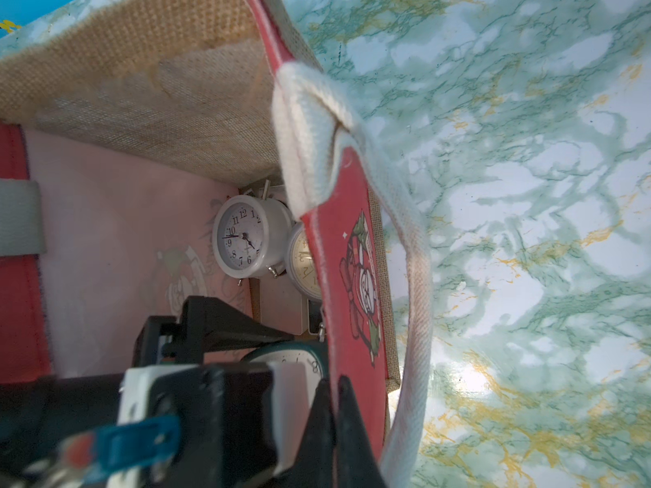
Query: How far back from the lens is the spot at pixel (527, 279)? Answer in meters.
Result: 0.28 meters.
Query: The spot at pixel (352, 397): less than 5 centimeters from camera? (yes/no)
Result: No.
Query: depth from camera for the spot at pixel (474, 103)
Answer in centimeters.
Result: 29 centimeters.
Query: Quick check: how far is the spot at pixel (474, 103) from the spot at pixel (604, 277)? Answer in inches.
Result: 8 inches.
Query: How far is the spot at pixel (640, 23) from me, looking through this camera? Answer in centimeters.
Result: 25 centimeters.
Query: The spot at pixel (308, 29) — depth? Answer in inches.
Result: 13 inches.
